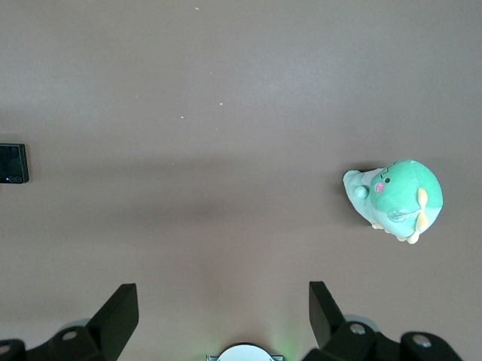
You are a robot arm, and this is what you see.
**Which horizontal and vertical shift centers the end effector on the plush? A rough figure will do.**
Aligning the claw with the plush in the end effector's frame takes 247 millimetres to the right and 4 millimetres up.

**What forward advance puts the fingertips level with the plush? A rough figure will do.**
Along where the gripper points, the separation between its tips and the plush is 275 millimetres.

